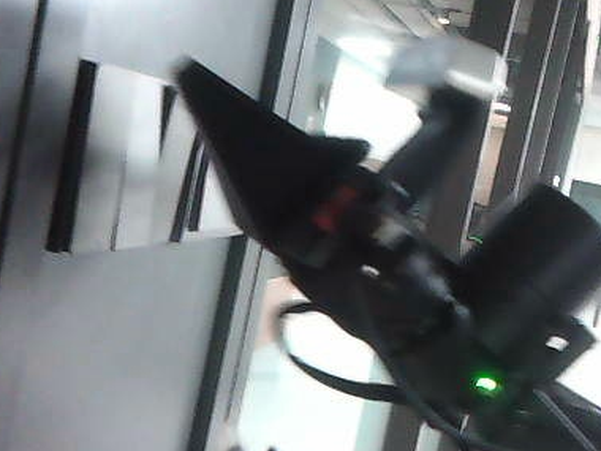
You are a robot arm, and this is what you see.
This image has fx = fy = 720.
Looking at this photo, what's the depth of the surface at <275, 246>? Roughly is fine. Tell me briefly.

30 cm or so.

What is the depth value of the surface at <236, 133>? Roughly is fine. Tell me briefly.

Its depth is about 30 cm.

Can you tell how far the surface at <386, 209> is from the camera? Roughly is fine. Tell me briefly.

The surface at <386, 209> sits about 30 cm away.

